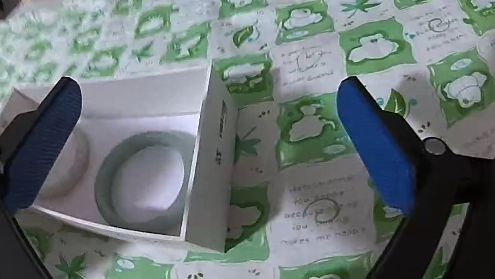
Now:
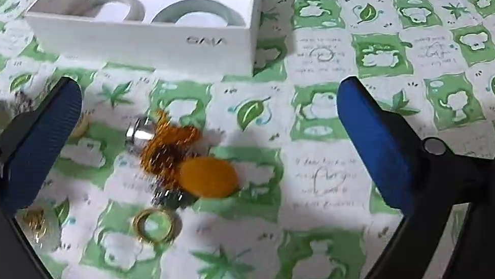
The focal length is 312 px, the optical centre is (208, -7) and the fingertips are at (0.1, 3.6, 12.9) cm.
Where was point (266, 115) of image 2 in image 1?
out of view
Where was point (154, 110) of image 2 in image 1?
out of view
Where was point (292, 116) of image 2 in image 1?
out of view
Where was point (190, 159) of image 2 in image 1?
out of view
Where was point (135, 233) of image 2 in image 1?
out of view
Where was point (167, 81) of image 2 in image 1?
[123, 257]
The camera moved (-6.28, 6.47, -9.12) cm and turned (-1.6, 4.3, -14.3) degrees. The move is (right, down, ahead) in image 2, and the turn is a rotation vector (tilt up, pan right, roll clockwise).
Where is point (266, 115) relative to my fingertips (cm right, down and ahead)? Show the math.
In image 1: out of view, so can't triangulate
Estimated depth ≈ 17.8 cm
Right of the camera ≈ 3.5 cm
Down from the camera ≈ 7.5 cm
From the fingertips = (right, down, depth) - fingertips = (3.5, 7.5, 17.8) - (0.1, 3.6, 12.9) = (3.4, 3.9, 4.9) cm
Between the fingers? no
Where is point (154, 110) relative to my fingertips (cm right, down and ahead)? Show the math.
In image 1: out of view, so can't triangulate
Estimated depth ≈ 19.3 cm
Right of the camera ≈ -3.5 cm
Down from the camera ≈ 7.7 cm
From the fingertips = (right, down, depth) - fingertips = (-3.5, 7.7, 19.3) - (0.1, 3.6, 12.9) = (-3.6, 4.1, 6.4) cm
Between the fingers? no
